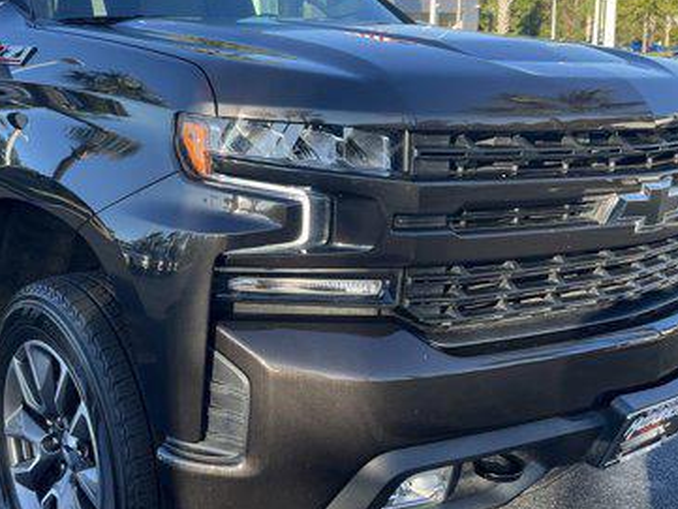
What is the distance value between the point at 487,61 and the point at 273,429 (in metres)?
0.96

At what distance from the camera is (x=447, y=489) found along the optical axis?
1.97 meters

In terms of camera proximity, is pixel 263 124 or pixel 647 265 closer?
pixel 263 124

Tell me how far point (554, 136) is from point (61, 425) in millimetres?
1370

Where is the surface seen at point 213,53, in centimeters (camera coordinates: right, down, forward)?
(-28, -44, 200)

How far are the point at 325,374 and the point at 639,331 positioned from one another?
84cm

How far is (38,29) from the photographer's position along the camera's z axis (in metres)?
2.46

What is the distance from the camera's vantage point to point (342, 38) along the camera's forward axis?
228 cm

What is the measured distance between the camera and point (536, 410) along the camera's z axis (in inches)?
78.3

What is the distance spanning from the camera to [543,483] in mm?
2224

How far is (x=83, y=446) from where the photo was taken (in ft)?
7.19

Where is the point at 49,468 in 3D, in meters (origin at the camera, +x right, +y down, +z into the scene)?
(-0.75, 0.56, 2.36)

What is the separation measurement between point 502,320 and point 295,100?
64 cm

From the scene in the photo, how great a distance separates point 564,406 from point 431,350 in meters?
0.38

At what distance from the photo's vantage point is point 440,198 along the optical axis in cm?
184

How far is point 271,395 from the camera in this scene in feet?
5.73

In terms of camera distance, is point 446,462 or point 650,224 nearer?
point 446,462

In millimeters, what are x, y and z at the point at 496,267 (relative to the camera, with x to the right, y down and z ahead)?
(326, 26, 1970)

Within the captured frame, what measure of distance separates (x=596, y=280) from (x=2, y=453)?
1.64 meters

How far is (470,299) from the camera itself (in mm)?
1934

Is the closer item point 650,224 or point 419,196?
point 419,196
